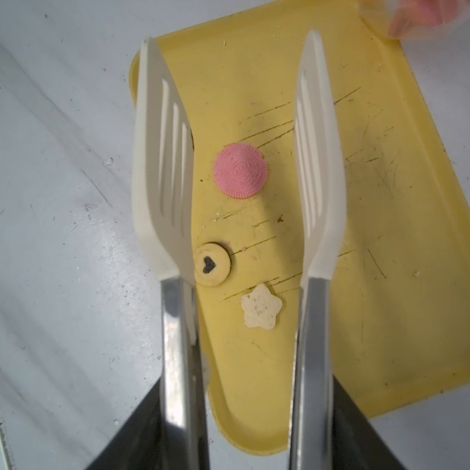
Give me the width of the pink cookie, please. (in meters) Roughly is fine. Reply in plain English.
Best guess: 0.04m.
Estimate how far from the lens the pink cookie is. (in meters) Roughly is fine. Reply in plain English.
Roughly 0.21m.
